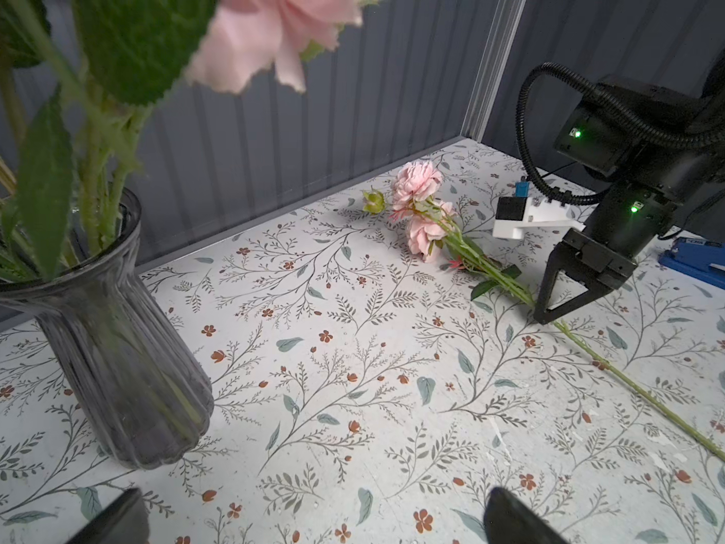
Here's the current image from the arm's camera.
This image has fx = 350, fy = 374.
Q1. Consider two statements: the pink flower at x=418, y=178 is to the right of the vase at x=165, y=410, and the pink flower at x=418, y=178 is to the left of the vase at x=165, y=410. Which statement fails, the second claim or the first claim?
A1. The second claim.

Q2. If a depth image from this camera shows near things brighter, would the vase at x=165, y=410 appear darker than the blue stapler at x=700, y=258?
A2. No.

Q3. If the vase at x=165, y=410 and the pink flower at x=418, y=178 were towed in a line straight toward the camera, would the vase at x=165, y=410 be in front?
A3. Yes.

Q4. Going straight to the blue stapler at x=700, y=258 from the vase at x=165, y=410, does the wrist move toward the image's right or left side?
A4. Right.

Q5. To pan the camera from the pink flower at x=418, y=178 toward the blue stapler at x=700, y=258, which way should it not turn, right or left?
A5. Left.

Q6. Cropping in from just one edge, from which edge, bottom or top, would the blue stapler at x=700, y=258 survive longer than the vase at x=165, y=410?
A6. Bottom.

